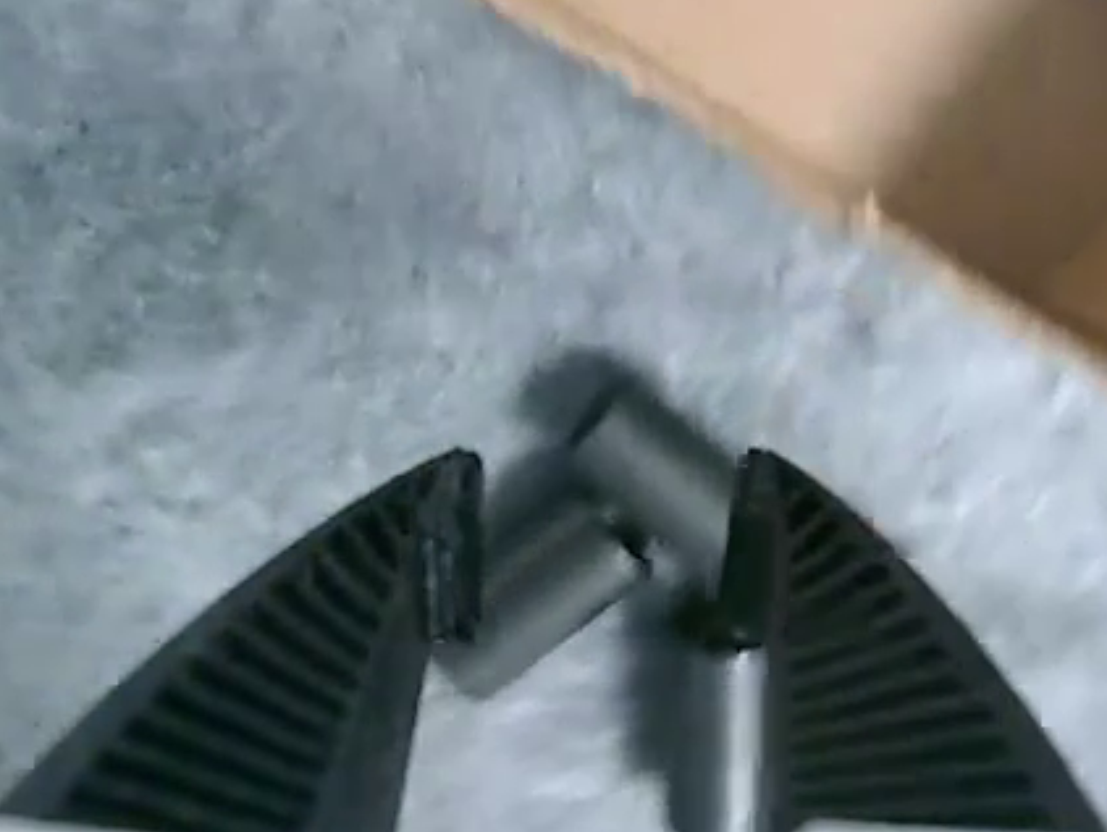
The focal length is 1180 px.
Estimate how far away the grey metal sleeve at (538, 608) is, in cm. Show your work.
Actual span: about 1.6 cm
Edge pixels: (497, 554), (562, 639)
Span in the image = sqrt((562 - 497)^2 + (639 - 554)^2) = 107 px
Distance = focal length * actual span / span in the image = 1180 * 1.6 / 107 = 17.6 cm
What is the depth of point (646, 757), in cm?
19.1
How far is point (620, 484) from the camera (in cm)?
16.9
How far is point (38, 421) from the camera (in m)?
0.19
